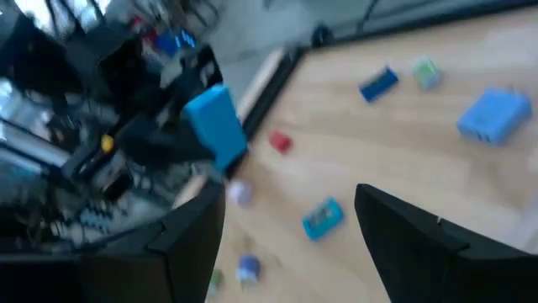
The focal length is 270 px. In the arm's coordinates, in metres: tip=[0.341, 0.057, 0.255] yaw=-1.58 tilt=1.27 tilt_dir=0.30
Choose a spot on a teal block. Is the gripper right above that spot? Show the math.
Teal block: at (217, 126)
Going straight down, the gripper lands: below the picture
Error right in the picture ≈ -0.073 m
Error up in the picture ≈ 0.103 m
Picture right, in the arm's axes = (cos(yaw), sin(yaw)) = (cos(-1.58), sin(-1.58)) = (-0.009, -1.000)
Picture up, in the arm's axes = (-sin(yaw), cos(yaw)) = (1.000, -0.009)
Move = error right · picture right + error up · picture up = -0.073 · (-0.009, -1.000) + 0.103 · (1.000, -0.009) = (0.104, 0.072) m
New position = tip + move = (0.341, 0.057) + (0.104, 0.072) = (0.445, 0.129) m
Distance to move = √(0.104² + 0.072²) = 0.126 m
Lined up (within 0.02 m)? 0.126 ≥ 0.02, so no
